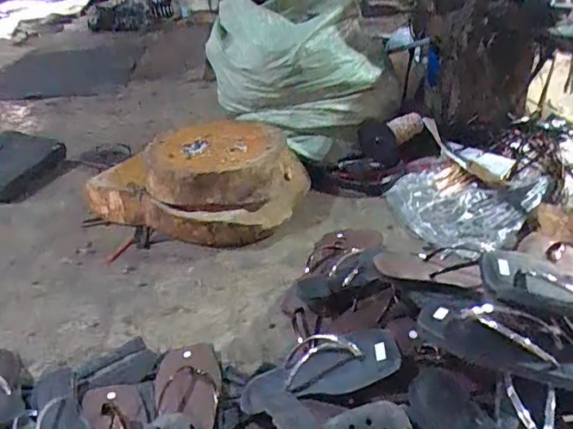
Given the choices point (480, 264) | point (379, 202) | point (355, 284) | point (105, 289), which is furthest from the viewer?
point (379, 202)

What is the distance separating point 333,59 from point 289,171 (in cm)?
39.5

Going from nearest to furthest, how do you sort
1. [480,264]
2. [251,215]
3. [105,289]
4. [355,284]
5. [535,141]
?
[480,264]
[355,284]
[105,289]
[251,215]
[535,141]

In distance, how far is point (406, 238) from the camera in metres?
1.12

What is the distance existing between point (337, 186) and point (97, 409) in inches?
31.86

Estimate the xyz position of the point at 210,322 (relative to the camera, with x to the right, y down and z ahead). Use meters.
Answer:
(-0.137, 0.194, 0.923)

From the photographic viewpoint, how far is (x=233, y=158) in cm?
119.2

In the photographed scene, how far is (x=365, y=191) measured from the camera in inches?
52.45

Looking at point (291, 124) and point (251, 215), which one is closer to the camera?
point (251, 215)

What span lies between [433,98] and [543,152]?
0.36 meters

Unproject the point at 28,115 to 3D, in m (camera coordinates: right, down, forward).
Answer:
(-0.838, -0.321, 1.668)

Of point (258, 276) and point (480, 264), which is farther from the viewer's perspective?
point (258, 276)

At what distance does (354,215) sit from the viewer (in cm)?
121.0

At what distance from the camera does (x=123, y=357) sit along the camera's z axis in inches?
33.44

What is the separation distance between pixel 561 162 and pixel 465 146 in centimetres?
25.0

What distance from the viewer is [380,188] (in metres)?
1.32

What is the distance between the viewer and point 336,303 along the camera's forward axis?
837mm

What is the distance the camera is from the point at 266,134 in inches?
50.69

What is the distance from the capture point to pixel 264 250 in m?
1.12

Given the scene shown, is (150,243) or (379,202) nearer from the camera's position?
(150,243)

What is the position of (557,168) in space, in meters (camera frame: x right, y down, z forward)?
(0.645, -0.110, 1.226)

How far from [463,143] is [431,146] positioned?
8.9 cm

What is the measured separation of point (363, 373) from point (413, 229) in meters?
0.52
